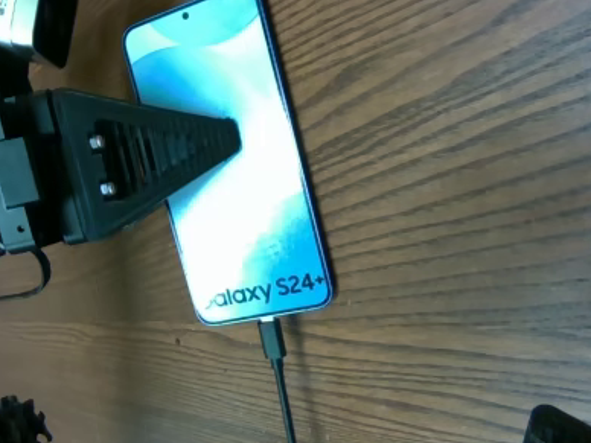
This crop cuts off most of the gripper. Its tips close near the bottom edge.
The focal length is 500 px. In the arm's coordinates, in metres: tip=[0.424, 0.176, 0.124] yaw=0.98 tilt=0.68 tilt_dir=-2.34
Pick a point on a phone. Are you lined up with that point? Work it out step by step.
Phone: at (201, 54)
Going straight down, the gripper lands at: (498, 257)
Error right in the image ≈ -0.146 m
Error up in the image ≈ 0.078 m
Image right, in the arm's axes = (cos(yaw), sin(yaw)) = (cos(0.98), sin(0.98)) = (0.557, 0.830)
Image up, in the arm's axes = (-sin(yaw), cos(yaw)) = (-0.830, 0.557)
Move = error right × image right + error up × image up = -0.146 × (0.557, 0.830) + 0.078 × (-0.830, 0.557) = (-0.146, -0.078) m
New position = tip + move = (0.424, 0.176) + (-0.146, -0.078) = (0.278, 0.098) m
Distance to move = √((-0.146)² + (-0.078)²) = 0.166 m
Lined up (within 0.02 m)? 0.166 ≥ 0.02, so no
